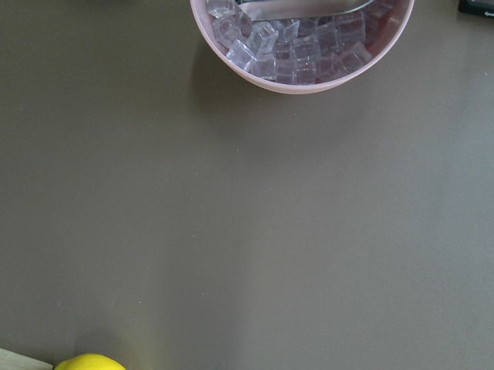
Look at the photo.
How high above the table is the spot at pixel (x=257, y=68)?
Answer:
5.7 centimetres
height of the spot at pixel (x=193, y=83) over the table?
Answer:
0.0 centimetres
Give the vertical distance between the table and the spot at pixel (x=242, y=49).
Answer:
5.9 centimetres
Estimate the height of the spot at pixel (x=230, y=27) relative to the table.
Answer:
5.8 centimetres
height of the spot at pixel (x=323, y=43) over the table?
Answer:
5.5 centimetres
